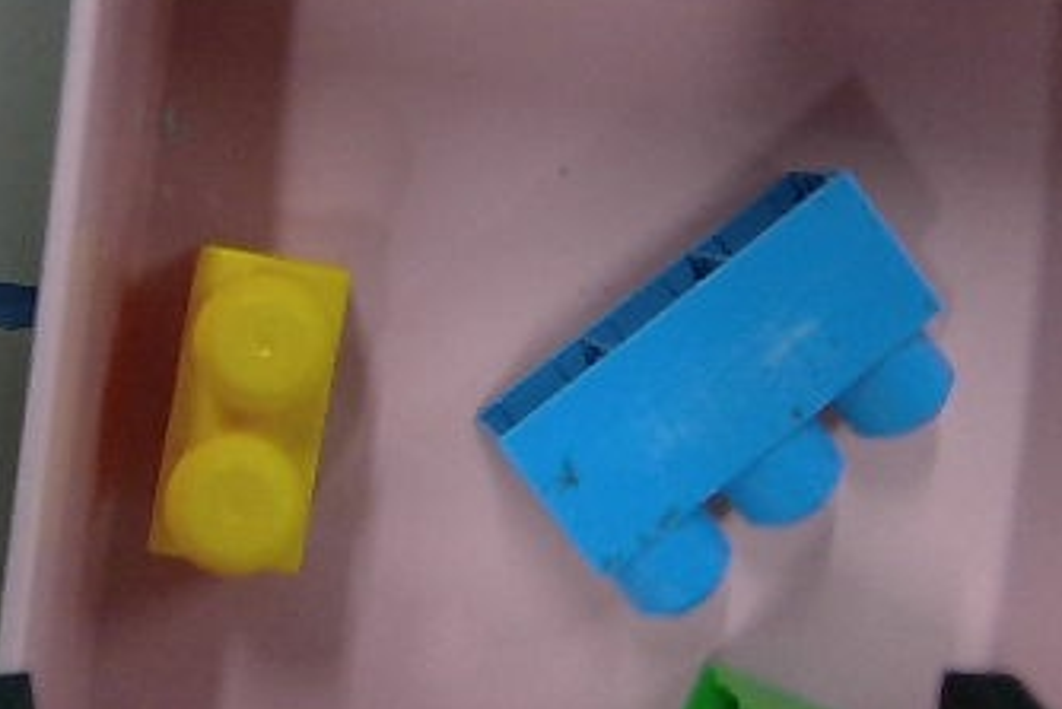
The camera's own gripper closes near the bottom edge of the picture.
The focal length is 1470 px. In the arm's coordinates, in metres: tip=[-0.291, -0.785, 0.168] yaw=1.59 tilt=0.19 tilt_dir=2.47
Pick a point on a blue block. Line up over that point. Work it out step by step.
Blue block: at (688, 399)
Spot straight below the gripper: (351, 444)
Offset right in the image ≈ 0.068 m
Offset up in the image ≈ 0.012 m
Image right, in the arm's axes = (cos(yaw), sin(yaw)) = (cos(1.59), sin(1.59)) = (-0.019, 1.000)
Image up, in the arm's axes = (-sin(yaw), cos(yaw)) = (-1.000, -0.019)
Move = offset right × image right + offset up × image up = 0.068 × (-0.019, 1.000) + 0.012 × (-1.000, -0.019) = (-0.013, 0.068) m
New position = tip + move = (-0.291, -0.785) + (-0.013, 0.068) = (-0.304, -0.717) m
Distance to move = √((-0.013)² + 0.068²) = 0.069 m
Lined up before moving (within 0.02 m)? 0.069 ≥ 0.02, so no
